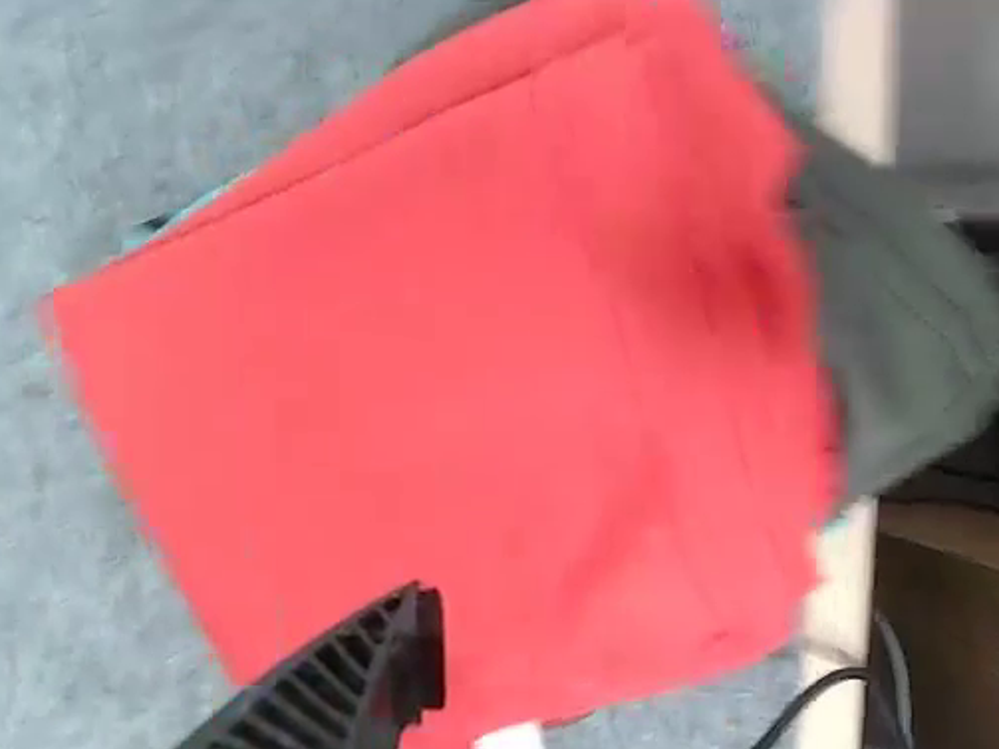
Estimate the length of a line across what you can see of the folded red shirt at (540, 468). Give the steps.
True span ~ 16.6 cm
Edges: (347, 108), (659, 689)
Span in the image = sqrt((659 - 347)**2 + (689 - 108)**2) = 659 px
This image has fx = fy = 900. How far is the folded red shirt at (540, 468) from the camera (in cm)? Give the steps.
Distance = focal length * true span / span in the image = 900 * 16.6 / 659 = 22.7 cm
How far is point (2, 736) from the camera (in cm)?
27.9
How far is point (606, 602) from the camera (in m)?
0.225
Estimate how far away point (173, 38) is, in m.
0.246
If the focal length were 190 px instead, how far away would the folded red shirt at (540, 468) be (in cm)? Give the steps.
Distance = focal length * true span / span in the image = 190 * 16.6 / 659 = 4.8 cm
